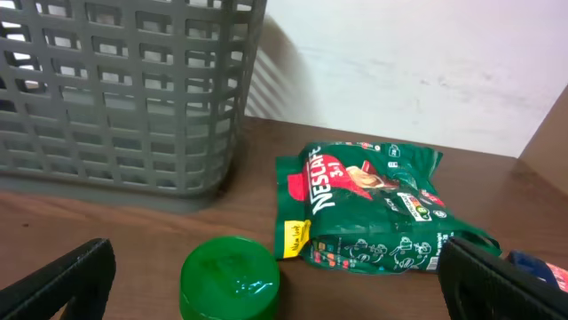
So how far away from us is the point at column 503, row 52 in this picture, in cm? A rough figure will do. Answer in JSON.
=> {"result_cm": 54}
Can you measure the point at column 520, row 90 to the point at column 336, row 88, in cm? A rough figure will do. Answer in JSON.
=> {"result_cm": 37}
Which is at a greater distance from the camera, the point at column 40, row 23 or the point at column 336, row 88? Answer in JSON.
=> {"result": "point at column 336, row 88"}
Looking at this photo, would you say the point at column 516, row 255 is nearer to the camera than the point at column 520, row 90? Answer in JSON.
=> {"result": true}
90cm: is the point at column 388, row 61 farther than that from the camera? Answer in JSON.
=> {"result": false}
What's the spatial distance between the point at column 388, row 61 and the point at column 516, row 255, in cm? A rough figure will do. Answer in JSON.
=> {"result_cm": 39}
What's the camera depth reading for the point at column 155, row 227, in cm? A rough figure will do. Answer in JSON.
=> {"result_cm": 32}
